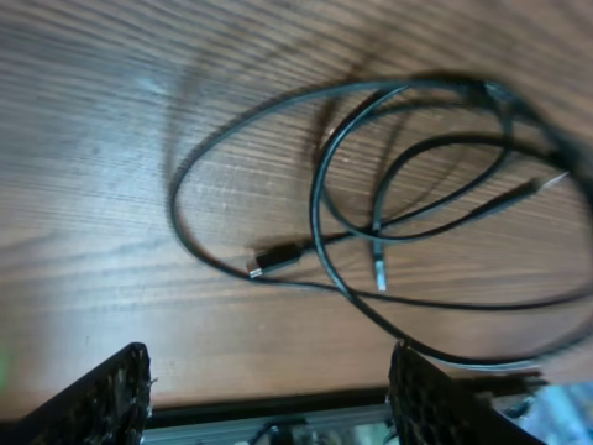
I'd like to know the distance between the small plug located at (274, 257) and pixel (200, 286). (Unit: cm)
roughly 4.8 cm

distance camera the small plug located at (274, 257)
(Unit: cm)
roughly 23.2 cm

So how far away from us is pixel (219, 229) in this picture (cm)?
roughly 20.7 cm

